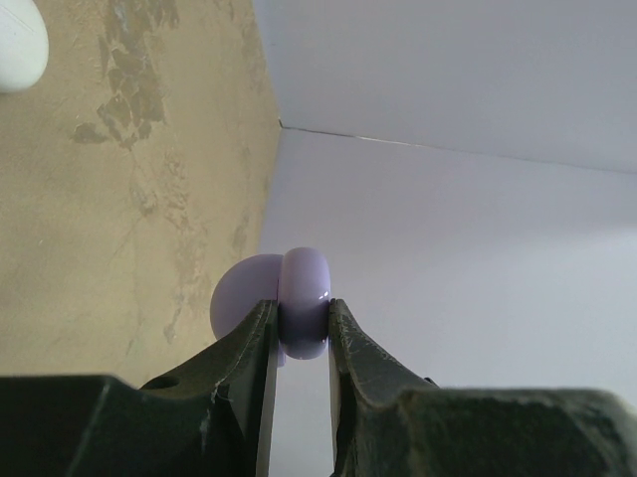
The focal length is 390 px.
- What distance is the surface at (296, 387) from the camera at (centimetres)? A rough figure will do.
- 77 centimetres.
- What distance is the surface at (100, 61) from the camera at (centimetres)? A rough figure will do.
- 25 centimetres.
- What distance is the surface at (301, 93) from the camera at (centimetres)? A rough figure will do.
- 78 centimetres.
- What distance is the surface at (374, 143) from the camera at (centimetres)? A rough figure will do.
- 91 centimetres.
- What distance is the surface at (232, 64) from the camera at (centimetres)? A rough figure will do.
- 50 centimetres.
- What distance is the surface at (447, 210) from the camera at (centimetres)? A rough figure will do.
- 87 centimetres.
